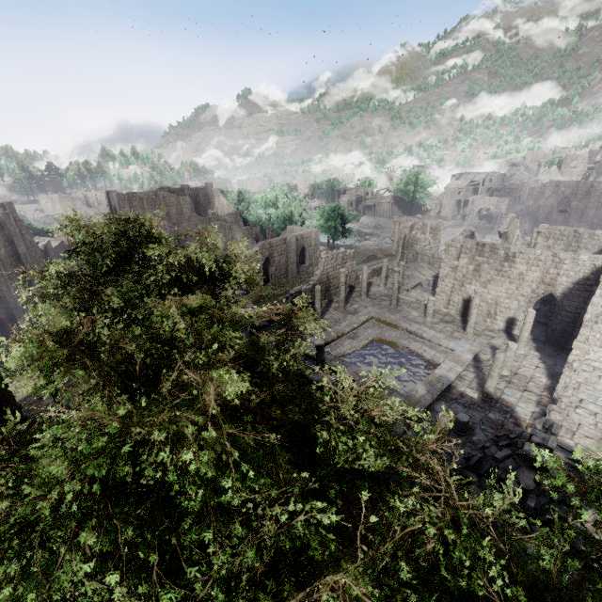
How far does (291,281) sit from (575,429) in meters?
31.8

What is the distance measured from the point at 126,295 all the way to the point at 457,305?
2609 centimetres

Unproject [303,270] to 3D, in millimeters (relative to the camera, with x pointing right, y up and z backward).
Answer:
(353, 4583, -45125)

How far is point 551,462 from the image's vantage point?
142 inches

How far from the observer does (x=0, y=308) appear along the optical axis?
27.0 metres

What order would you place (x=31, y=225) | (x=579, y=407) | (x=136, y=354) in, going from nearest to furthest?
1. (x=136, y=354)
2. (x=579, y=407)
3. (x=31, y=225)

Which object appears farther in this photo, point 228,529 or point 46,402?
point 46,402

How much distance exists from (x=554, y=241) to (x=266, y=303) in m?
29.5

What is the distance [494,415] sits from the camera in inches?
656

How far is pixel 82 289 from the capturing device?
39.3ft

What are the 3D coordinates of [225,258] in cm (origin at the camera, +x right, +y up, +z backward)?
(-392, 222, -1558)

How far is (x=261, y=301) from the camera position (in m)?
35.8

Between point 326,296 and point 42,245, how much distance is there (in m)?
32.8

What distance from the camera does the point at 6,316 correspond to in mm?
27500

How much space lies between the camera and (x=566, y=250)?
28.0m

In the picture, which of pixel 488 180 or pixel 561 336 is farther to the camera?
pixel 488 180

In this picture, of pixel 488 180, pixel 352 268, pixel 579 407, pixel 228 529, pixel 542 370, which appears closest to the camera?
pixel 228 529

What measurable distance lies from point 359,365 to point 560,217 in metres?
61.9

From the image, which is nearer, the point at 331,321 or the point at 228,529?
the point at 228,529

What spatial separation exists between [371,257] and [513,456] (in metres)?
38.1

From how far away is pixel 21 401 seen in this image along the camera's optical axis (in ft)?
72.7

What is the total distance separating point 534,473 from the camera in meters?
9.89

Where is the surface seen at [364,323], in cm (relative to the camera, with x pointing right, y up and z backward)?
(560, -195, -2655)
